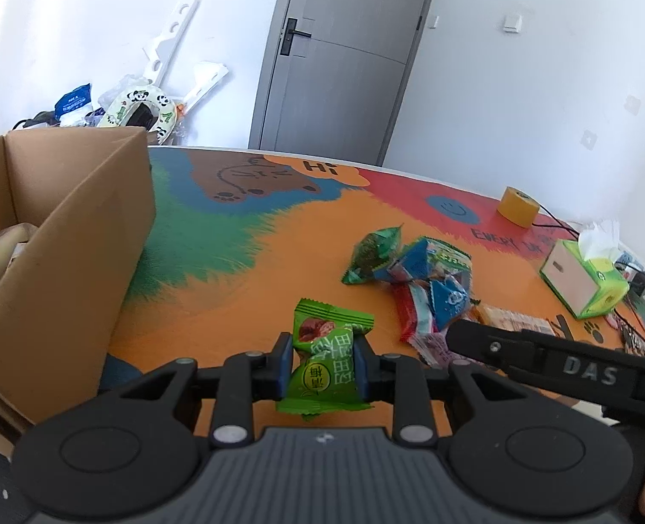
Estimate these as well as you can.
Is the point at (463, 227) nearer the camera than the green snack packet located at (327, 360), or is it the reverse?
Should be the green snack packet located at (327, 360).
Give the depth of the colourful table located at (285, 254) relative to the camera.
It's 28.2 centimetres away.
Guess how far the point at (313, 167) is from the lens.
It's about 48.0 centimetres away.
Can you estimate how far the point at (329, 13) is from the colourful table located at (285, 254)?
That's roughly 180.1 centimetres.
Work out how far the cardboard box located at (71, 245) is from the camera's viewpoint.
About 10.6 centimetres from the camera.
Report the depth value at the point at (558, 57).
It's 68.4 centimetres away.
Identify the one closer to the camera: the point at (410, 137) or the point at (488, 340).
It's the point at (488, 340).
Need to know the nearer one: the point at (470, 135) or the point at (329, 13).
The point at (470, 135).
